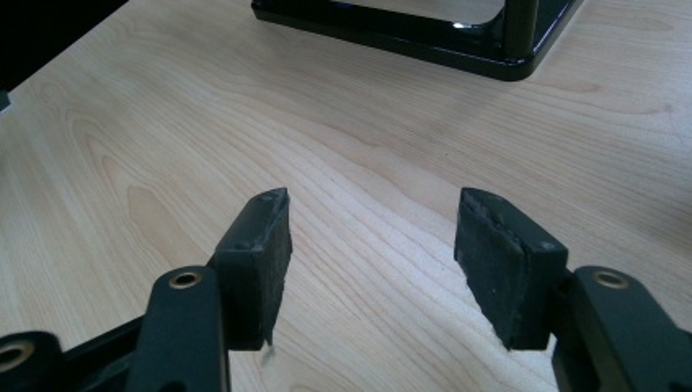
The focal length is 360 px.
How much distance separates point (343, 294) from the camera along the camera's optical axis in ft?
0.583

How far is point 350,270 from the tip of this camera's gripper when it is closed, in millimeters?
77

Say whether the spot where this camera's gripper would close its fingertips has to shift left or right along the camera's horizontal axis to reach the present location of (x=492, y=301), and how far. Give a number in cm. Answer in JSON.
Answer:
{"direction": "right", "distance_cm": 2.5}

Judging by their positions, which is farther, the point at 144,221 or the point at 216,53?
the point at 216,53

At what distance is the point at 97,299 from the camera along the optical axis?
0.225 m

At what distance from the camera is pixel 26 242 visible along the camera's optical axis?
27.6cm

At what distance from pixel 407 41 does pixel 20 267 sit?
12.95 inches

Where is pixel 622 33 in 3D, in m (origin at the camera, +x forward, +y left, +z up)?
(0.209, -0.165, 0.097)

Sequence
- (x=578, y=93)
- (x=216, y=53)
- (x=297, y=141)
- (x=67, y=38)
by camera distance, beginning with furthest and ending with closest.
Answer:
1. (x=67, y=38)
2. (x=216, y=53)
3. (x=297, y=141)
4. (x=578, y=93)

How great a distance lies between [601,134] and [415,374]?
0.495 feet

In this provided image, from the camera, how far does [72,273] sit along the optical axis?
24.3cm

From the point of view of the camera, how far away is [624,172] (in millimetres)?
167

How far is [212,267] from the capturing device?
7.3 centimetres

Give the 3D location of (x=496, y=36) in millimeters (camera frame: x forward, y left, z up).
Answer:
(221, -96, 100)

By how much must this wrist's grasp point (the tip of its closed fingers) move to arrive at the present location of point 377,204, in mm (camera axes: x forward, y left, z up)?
(86, -10, 4)

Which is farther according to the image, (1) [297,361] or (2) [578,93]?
(2) [578,93]

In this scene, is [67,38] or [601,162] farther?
[67,38]

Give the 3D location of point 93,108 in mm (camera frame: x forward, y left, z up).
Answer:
(351, 250, 88)

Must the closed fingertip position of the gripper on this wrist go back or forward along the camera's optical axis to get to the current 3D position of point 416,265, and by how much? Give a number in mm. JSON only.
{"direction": "forward", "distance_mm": 62}

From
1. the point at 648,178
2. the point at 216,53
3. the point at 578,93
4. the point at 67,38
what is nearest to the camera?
the point at 648,178

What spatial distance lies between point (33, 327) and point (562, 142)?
1.114 ft

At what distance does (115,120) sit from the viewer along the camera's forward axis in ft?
1.078

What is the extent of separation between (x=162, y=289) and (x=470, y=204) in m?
0.073

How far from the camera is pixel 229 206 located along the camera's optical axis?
0.231m

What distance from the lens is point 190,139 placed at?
28.0cm

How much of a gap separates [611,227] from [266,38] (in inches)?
11.71

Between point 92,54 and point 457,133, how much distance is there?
17.52 inches
